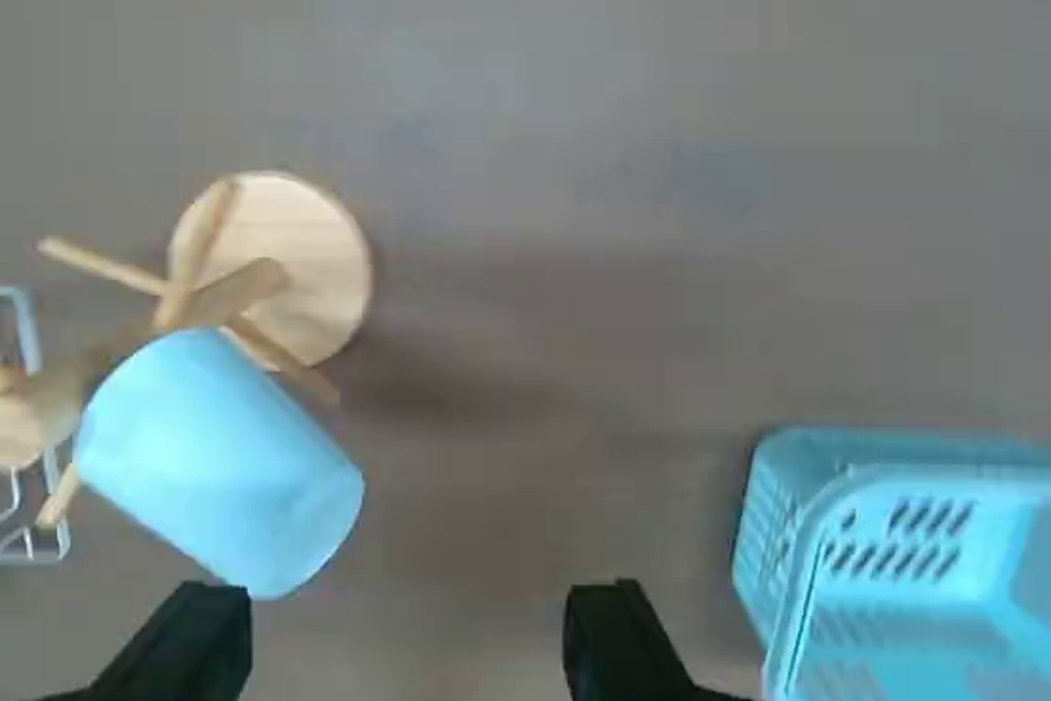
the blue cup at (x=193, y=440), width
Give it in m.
0.068m

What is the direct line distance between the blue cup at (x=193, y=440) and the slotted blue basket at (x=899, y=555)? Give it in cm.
61.4cm

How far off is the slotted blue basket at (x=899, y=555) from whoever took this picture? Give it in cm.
62.5cm

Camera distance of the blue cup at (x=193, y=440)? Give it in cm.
25.2cm

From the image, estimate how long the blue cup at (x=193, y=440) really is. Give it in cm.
10.0cm

